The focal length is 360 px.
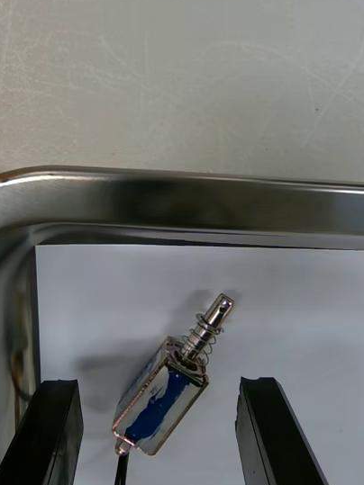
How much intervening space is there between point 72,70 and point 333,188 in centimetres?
7.2

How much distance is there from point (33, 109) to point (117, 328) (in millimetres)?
69

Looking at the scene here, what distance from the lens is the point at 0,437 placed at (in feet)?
0.338

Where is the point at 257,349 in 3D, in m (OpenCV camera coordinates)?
(0.025, 0.036, 0.124)

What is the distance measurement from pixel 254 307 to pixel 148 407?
45mm

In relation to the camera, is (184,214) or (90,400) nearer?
(184,214)

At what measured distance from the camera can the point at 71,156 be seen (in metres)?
0.097

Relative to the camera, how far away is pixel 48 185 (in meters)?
0.070

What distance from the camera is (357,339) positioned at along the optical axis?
0.425ft

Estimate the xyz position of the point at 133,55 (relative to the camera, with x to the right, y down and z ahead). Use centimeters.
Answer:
(-1.3, -5.1, 9.2)

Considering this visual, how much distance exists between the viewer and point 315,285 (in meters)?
0.120

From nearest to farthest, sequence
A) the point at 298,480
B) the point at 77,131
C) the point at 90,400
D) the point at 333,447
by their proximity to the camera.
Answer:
1. the point at 298,480
2. the point at 77,131
3. the point at 90,400
4. the point at 333,447

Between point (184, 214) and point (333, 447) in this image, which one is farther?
point (333, 447)

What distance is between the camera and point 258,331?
0.122m

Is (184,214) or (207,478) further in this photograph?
(207,478)

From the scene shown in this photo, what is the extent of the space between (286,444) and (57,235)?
7.8 centimetres

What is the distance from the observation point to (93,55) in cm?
9.0

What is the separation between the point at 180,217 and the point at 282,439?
5.5 cm

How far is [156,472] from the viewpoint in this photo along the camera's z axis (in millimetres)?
133

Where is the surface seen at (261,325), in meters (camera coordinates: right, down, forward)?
(0.026, 0.027, 0.121)

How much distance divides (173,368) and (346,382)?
2.77 inches

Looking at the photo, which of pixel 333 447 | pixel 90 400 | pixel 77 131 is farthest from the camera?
pixel 333 447

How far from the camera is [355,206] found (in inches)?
3.17
